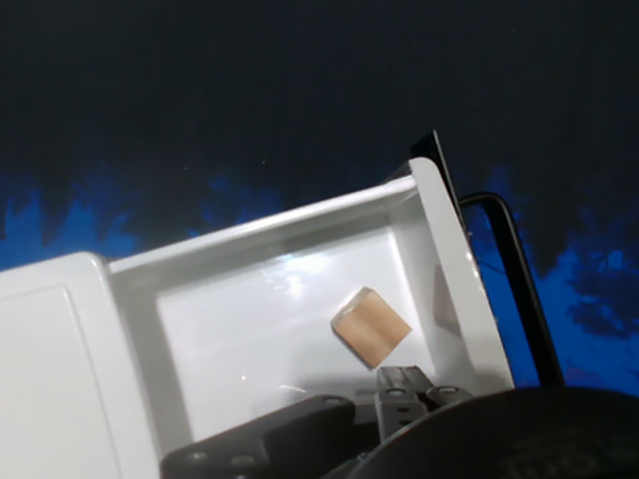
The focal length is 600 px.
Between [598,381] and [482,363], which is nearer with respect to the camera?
[482,363]

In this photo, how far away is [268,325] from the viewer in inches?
13.42

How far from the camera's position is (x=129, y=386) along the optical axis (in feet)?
0.79

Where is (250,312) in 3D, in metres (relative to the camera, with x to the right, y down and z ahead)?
(-0.039, 0.041, 0.341)

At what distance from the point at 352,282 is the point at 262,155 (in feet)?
0.49

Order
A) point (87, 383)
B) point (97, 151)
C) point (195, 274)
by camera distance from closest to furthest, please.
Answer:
point (87, 383) < point (195, 274) < point (97, 151)

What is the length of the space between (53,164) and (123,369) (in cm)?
25.5

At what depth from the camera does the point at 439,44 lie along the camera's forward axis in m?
0.46

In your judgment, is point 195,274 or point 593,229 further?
point 593,229

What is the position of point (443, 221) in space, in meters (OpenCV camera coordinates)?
(0.054, -0.008, 0.264)

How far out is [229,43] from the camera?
449 mm

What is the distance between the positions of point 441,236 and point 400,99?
0.708 ft

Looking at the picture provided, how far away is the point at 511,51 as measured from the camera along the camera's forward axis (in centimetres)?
45.9

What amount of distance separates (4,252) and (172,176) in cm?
13.4

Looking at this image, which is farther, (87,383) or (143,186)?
(143,186)

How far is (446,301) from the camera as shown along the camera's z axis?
0.914 ft

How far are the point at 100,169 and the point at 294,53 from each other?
0.17m

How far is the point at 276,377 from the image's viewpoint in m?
0.34

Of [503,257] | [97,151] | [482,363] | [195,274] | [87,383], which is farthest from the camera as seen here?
[97,151]

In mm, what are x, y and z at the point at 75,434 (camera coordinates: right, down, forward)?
(-97, 77, 236)

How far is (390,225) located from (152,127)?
0.21 m

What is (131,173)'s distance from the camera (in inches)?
17.39

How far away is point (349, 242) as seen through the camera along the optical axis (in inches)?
13.58
